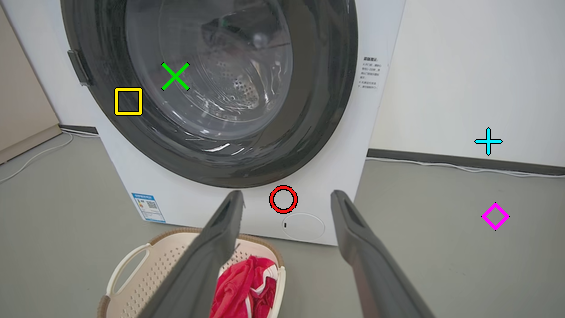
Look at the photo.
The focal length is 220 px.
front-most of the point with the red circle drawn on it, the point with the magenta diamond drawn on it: the point with the red circle drawn on it
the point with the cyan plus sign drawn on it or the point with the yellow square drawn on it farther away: the point with the cyan plus sign drawn on it
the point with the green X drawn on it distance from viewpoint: 43.1 centimetres
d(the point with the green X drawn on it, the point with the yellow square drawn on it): 10.4 centimetres
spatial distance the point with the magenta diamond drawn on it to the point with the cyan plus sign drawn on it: 31.4 centimetres
